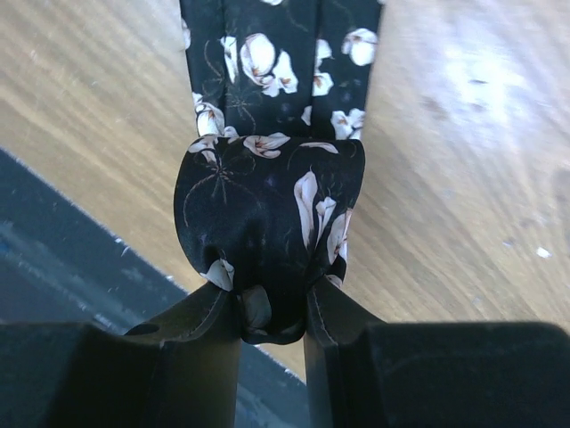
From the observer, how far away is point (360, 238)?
17.2 cm

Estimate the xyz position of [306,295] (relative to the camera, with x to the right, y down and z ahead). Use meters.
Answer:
(0.006, 0.023, 0.100)

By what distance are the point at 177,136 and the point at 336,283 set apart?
94mm

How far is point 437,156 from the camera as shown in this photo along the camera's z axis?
14.6cm

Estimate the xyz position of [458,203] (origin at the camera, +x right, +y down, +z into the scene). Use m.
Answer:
(0.077, -0.005, 0.157)

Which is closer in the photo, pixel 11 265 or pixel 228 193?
pixel 228 193

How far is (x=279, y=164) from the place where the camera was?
96 mm

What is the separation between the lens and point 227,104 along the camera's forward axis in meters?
0.121

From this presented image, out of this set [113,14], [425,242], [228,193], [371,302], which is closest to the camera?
[228,193]

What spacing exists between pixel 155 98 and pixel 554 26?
0.493 feet

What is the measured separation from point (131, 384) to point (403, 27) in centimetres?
13.3

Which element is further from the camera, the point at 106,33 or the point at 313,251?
the point at 106,33

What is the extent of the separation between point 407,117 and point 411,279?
3.37 inches

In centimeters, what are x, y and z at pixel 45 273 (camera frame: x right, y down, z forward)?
(-14.6, 3.5, 20.8)

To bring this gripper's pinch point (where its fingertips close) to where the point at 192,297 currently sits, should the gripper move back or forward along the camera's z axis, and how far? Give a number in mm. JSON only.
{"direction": "back", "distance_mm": 51}

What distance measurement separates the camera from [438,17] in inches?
4.74

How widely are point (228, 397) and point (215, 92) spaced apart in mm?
95

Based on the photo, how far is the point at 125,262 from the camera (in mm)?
198

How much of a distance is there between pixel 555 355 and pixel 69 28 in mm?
174

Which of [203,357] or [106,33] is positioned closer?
[203,357]

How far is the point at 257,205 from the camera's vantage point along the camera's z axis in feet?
0.298

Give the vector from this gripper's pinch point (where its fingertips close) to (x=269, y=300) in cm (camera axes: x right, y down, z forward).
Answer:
(0.1, 0.4, -5.1)

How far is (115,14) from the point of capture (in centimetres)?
13.1

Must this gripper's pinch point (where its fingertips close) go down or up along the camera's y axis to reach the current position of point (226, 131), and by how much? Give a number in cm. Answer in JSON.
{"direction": "up", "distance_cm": 5.0}

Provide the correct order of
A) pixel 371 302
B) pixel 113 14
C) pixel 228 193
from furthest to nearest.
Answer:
pixel 371 302 > pixel 113 14 > pixel 228 193

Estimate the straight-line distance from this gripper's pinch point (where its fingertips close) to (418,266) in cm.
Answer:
7.8

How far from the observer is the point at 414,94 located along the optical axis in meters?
0.135
